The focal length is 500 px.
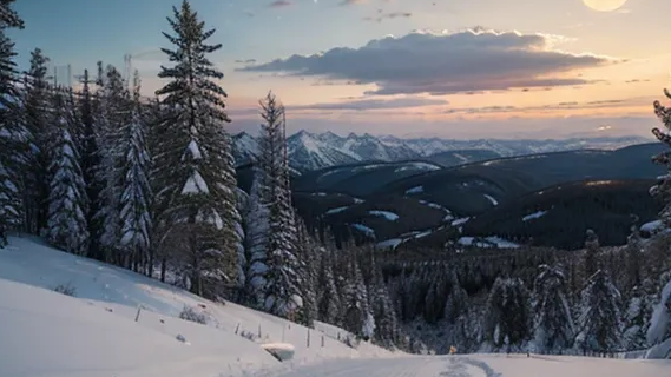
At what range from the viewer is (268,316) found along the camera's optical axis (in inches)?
1136

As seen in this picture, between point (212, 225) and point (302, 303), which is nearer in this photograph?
point (212, 225)

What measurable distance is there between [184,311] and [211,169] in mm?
8954

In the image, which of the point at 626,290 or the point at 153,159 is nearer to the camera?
the point at 153,159

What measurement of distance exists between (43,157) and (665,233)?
1530 inches

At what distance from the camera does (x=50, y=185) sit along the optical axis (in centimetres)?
3413

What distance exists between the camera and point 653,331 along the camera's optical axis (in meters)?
18.1

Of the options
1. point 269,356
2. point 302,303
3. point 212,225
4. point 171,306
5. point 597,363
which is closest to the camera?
point 597,363

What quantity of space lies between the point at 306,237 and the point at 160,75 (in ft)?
81.9

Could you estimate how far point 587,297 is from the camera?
3809cm

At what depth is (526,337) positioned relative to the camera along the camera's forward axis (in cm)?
5356

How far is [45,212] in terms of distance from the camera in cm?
3953

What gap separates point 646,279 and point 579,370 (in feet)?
67.3

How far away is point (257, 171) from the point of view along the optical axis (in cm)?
3709

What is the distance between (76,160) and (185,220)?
13.4m

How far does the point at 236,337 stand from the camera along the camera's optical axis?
16547mm

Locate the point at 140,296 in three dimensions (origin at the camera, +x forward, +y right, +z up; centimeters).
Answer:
(2262, -873, -484)

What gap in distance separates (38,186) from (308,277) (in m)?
21.6

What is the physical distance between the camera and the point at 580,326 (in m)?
38.3

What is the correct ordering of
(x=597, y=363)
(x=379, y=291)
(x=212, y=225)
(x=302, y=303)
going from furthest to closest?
1. (x=379, y=291)
2. (x=302, y=303)
3. (x=212, y=225)
4. (x=597, y=363)

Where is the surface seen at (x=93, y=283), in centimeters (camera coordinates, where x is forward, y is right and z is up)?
(2307, -1104, -434)

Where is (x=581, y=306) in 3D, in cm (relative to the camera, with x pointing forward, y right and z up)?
(4177, 2081, -1001)

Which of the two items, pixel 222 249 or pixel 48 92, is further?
pixel 48 92
